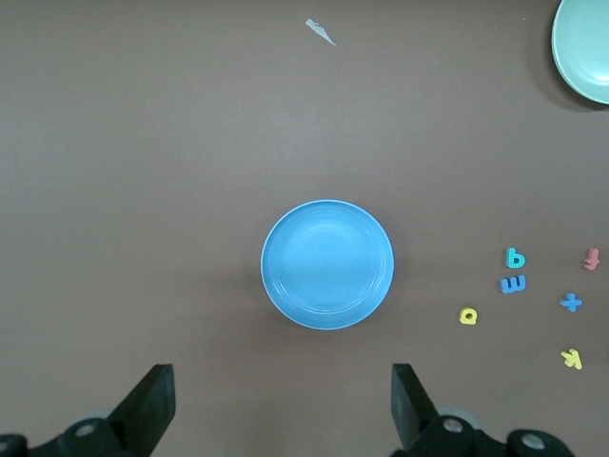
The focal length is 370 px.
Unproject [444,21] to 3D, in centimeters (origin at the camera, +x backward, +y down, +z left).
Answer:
(-53.0, -30.6, -19.9)

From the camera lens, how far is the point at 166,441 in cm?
61.1

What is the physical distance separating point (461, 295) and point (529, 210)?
0.166 m

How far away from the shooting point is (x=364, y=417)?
604mm

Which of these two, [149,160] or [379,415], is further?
[379,415]

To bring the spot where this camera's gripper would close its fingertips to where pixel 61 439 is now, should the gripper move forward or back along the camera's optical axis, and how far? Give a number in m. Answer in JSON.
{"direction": "back", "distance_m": 0.064}

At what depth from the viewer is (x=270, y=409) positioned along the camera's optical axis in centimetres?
60.3

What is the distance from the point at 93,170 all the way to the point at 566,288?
0.757 m

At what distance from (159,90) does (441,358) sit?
0.601m

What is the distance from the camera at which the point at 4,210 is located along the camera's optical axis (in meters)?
0.567

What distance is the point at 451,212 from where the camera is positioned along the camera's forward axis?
1.846ft

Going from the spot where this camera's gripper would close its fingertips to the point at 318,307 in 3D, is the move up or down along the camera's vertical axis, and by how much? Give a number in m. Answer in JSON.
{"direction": "down", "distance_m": 0.055}

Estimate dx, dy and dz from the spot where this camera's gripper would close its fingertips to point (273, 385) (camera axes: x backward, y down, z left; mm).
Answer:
(-434, 186, 45)

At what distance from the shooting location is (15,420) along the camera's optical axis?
1.994 ft

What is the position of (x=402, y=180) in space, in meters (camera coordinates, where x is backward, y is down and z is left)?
(-0.557, -0.079, -0.143)

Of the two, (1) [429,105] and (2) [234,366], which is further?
(2) [234,366]

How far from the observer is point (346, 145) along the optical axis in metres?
0.551

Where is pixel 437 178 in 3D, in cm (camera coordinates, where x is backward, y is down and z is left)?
(-55.6, -8.2, -19.6)

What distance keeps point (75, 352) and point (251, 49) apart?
55.1 centimetres

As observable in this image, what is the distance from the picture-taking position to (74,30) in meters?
0.534

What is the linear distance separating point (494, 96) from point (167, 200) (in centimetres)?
51.3

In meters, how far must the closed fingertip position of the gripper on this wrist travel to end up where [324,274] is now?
0.407

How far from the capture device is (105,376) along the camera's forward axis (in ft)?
1.962

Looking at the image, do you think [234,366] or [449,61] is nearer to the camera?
[449,61]

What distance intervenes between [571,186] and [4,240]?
881 mm
